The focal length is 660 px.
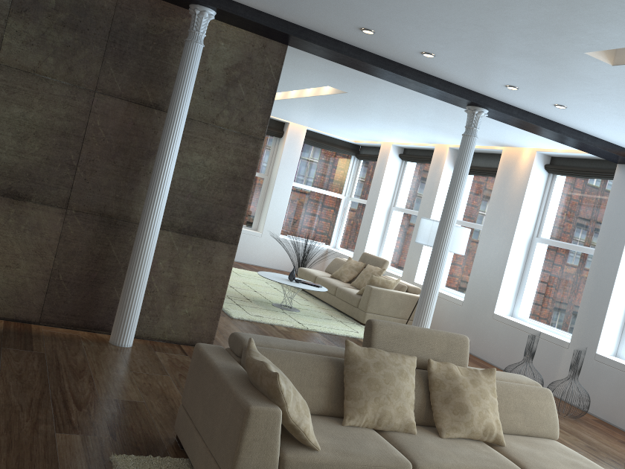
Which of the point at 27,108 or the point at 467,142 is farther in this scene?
the point at 467,142

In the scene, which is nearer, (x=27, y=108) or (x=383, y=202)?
(x=27, y=108)

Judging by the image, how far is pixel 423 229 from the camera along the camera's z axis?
901 centimetres

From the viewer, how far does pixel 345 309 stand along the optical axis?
393 inches

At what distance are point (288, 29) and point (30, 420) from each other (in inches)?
143

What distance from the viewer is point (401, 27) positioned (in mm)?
4924

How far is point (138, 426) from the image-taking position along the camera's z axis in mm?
3984

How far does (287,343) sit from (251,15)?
288cm

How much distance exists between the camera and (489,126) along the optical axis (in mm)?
8106

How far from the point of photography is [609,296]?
7640mm

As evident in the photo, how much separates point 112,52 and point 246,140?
1.37m

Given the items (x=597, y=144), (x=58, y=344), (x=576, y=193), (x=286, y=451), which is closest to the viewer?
(x=286, y=451)

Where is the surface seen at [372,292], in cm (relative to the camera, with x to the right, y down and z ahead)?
(86, 83, 947)

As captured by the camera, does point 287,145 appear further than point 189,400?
Yes

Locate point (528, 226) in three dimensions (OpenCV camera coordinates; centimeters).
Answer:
(303, -11, 929)

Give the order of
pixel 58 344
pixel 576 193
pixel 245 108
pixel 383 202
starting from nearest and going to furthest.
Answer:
pixel 58 344 → pixel 245 108 → pixel 576 193 → pixel 383 202

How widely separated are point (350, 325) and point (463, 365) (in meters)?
4.87

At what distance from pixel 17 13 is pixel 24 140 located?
0.99 m

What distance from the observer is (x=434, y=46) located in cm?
522

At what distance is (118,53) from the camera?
5456 millimetres

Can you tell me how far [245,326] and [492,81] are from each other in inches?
148

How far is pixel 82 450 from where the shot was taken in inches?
138

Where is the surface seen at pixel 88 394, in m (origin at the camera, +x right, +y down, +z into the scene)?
(-1.45, 1.03, 4.29)
